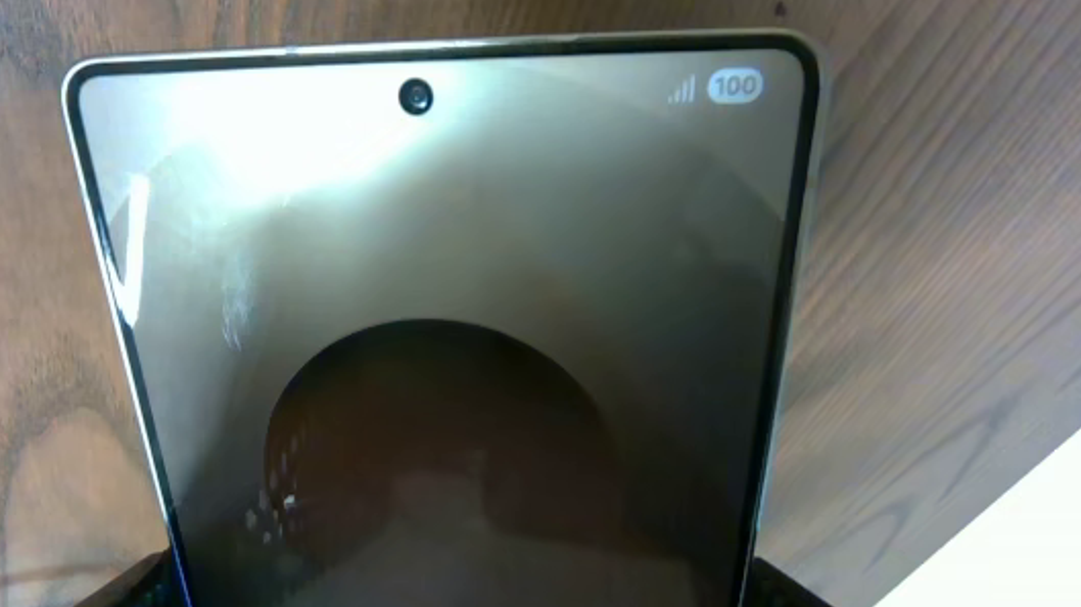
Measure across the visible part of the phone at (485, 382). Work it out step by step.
Actual span: about 7.5 cm
Edges: (134, 391), (779, 376)
Span in pixels = sqrt((779 - 134)^2 + (391 - 376)^2) = 645 px
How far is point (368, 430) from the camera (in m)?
0.080
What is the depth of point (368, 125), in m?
0.066
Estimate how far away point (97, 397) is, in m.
0.220
